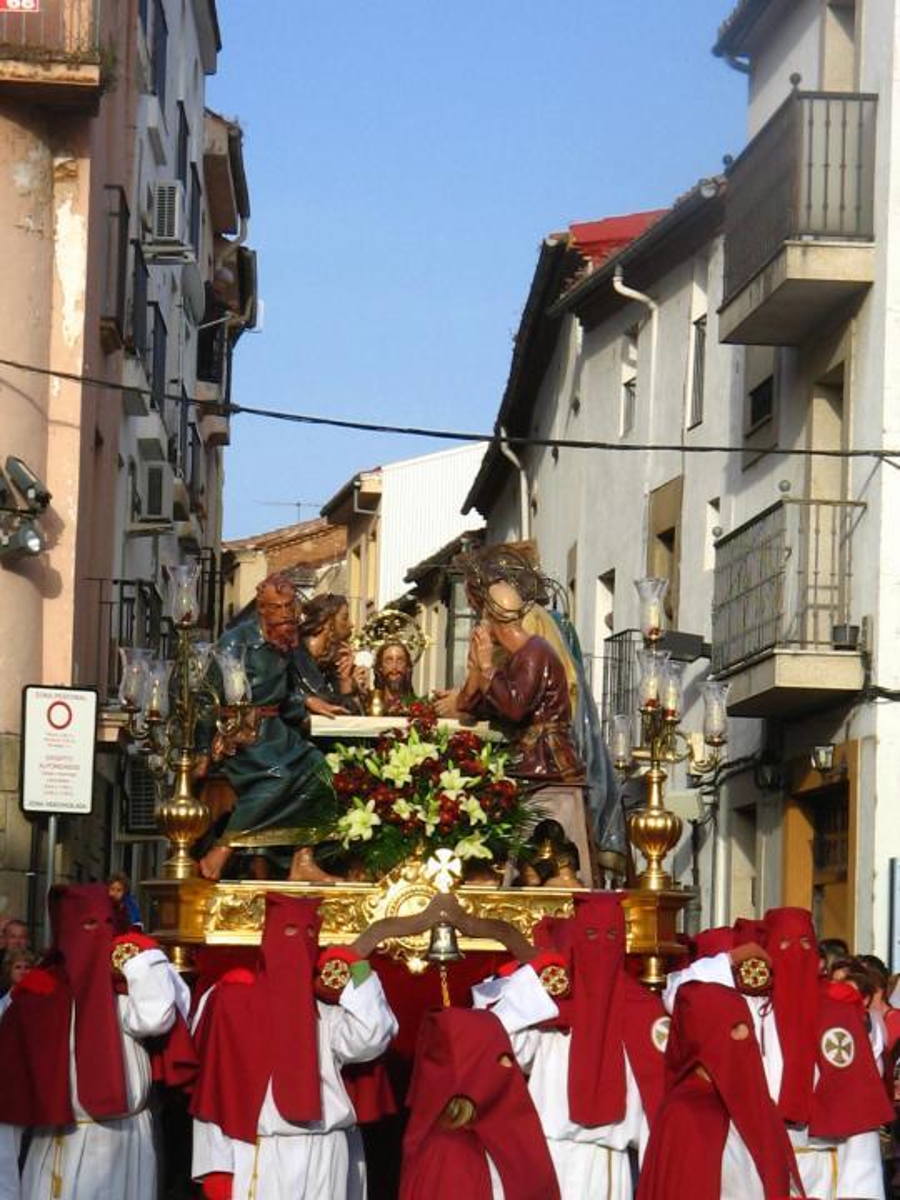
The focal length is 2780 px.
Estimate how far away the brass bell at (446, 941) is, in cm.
1200.8
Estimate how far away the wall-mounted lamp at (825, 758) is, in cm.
2050.0
